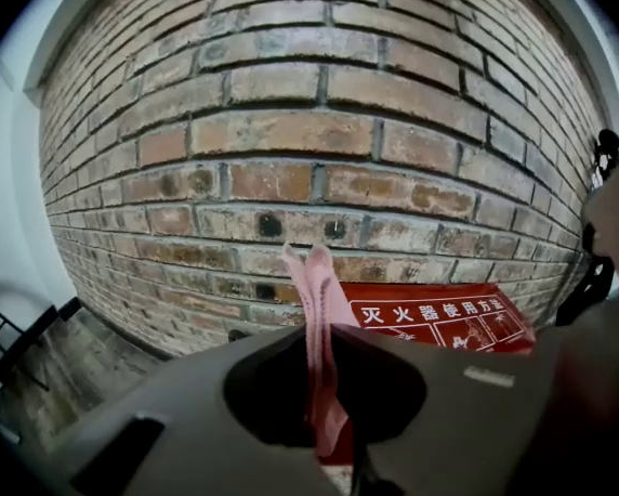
pixel [218, 344] depth value (millimeters) = 369
pixel [378, 112] camera distance (millimeters) = 149
deeper of pixel [346, 177] and pixel [340, 229] = pixel [340, 229]
depth reading for pixel [225, 155] (millimeters) = 180
range pixel [218, 344] to pixel [346, 177] (millimeters) = 486
